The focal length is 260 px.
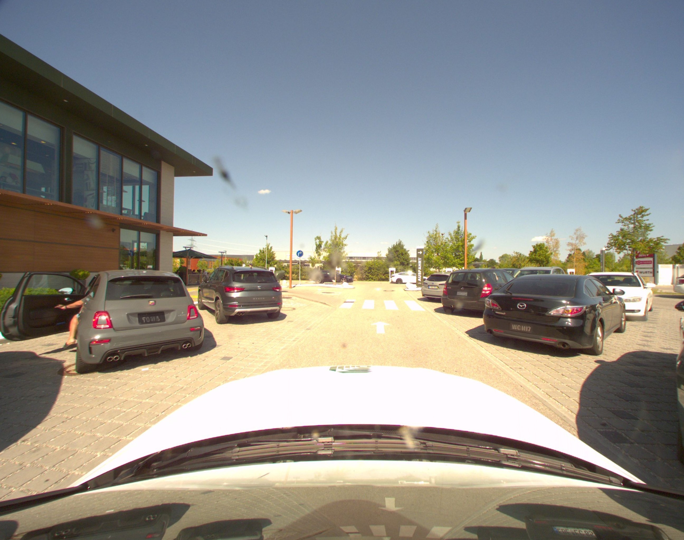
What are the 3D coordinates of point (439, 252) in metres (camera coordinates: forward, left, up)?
(19.99, -7.24, 1.19)

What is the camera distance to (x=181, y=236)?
20370mm

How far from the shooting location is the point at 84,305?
4.54 meters

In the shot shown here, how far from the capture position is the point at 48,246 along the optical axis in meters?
11.7

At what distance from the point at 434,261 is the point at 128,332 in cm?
1876

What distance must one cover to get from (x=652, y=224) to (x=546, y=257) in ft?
60.0

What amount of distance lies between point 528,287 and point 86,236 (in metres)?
19.0

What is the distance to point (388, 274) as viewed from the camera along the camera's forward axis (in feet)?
115

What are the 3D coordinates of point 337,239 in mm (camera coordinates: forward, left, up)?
(21651, 827, 2390)

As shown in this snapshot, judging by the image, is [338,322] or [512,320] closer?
[512,320]

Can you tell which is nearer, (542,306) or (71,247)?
(542,306)

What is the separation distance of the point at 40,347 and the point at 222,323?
3276 millimetres

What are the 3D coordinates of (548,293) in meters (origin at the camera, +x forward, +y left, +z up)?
(4.99, -3.94, -0.47)

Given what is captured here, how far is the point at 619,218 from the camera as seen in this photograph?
19833 millimetres

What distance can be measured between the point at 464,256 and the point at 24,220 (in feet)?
79.9

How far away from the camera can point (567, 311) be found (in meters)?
4.37

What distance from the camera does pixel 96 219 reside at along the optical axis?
13.6m

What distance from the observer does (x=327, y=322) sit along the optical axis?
25.4 ft

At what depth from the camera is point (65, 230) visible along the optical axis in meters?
12.2

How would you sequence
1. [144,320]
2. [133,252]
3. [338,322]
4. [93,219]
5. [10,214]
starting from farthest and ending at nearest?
[133,252], [93,219], [10,214], [338,322], [144,320]

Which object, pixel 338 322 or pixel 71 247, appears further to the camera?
pixel 71 247

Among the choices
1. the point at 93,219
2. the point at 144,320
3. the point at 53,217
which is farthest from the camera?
the point at 93,219

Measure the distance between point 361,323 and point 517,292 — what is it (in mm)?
3889
